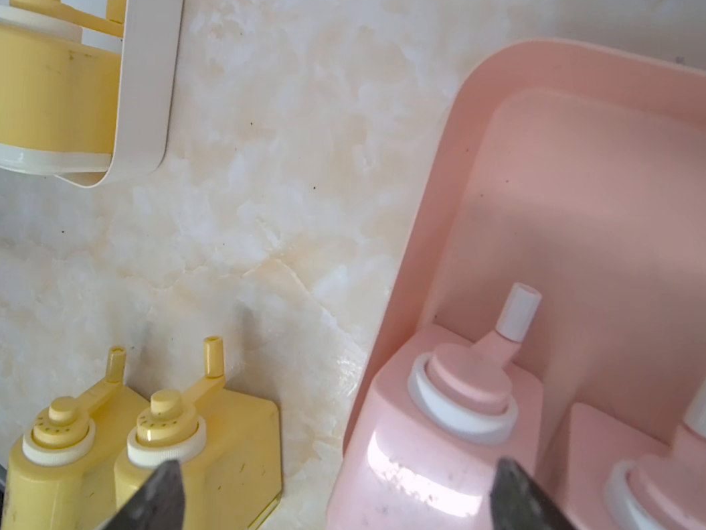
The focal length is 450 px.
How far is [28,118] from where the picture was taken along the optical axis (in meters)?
0.201

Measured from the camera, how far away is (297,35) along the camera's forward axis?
0.222 meters

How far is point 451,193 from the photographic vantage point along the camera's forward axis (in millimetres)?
187

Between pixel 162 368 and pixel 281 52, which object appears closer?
pixel 281 52

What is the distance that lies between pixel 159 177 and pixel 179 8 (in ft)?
0.306

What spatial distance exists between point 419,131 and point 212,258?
14.3 cm

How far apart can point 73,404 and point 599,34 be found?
0.305 metres

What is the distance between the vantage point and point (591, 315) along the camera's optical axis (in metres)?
0.185

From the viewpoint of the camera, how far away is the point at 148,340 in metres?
0.303

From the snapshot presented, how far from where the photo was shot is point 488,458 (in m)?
0.136

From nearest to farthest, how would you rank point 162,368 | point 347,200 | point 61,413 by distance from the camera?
point 347,200
point 61,413
point 162,368

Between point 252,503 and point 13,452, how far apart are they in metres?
0.133

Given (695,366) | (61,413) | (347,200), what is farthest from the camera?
(61,413)

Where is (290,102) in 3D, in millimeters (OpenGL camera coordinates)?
(-33, 80, -230)

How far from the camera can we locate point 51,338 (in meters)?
0.351

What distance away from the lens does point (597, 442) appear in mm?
165

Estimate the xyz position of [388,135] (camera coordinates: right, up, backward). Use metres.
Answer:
(0.016, 0.058, -0.211)

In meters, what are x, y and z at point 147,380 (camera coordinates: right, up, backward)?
(-0.143, -0.073, -0.310)

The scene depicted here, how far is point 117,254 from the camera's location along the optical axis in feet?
0.996

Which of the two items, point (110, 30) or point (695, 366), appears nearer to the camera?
point (695, 366)

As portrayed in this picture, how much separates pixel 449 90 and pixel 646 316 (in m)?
0.116

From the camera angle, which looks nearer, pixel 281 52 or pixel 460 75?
pixel 460 75

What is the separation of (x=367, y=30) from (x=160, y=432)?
19.7 cm
